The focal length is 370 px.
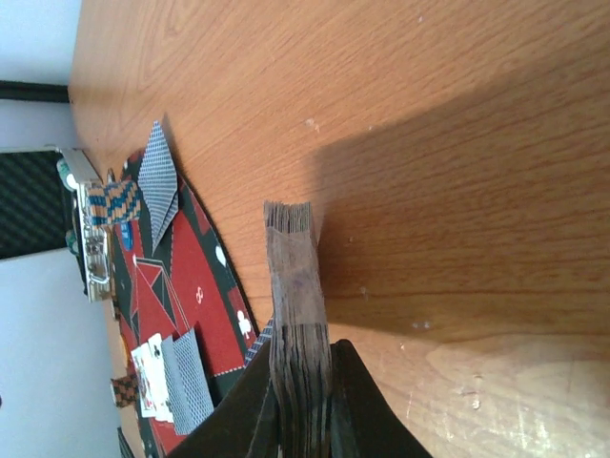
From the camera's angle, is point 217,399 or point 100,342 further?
point 100,342

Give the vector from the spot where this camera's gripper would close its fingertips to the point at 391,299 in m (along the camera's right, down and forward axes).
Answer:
(0.027, -0.009, 0.025)

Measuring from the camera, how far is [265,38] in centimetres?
15.9

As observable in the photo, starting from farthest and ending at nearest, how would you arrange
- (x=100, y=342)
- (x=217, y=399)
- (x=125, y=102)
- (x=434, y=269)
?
(x=100, y=342)
(x=125, y=102)
(x=217, y=399)
(x=434, y=269)

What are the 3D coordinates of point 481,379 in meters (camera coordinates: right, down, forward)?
(0.047, 0.040, 0.098)

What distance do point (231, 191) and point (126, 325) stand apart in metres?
0.415

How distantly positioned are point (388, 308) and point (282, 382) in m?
0.058

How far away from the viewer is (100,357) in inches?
31.47

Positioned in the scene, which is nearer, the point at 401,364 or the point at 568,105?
the point at 568,105

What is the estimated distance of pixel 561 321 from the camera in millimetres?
81

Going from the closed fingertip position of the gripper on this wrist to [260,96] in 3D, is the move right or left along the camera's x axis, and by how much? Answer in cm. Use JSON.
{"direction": "left", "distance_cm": 2.1}

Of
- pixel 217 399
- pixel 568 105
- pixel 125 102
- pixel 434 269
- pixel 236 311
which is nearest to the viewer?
pixel 568 105

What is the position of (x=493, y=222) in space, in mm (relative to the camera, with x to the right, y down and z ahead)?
(46, -1, 91)

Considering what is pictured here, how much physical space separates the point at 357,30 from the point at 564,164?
0.074 m

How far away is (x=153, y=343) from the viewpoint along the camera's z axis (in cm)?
38.4

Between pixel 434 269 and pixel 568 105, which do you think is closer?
pixel 568 105

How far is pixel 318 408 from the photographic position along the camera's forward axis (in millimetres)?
74

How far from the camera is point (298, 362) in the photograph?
7.6 centimetres

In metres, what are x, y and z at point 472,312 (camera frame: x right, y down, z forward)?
(0.044, 0.023, 0.098)

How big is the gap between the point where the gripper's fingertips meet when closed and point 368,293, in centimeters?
4.0

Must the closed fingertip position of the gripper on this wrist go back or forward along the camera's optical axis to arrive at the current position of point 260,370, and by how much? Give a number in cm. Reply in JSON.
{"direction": "back", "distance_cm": 1.9}

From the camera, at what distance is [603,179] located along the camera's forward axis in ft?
0.236

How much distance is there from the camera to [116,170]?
0.450 metres

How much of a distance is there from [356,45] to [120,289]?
0.507 meters

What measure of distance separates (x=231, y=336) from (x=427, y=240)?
0.508 feet

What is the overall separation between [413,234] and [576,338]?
46 mm

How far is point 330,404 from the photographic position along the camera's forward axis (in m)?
0.075
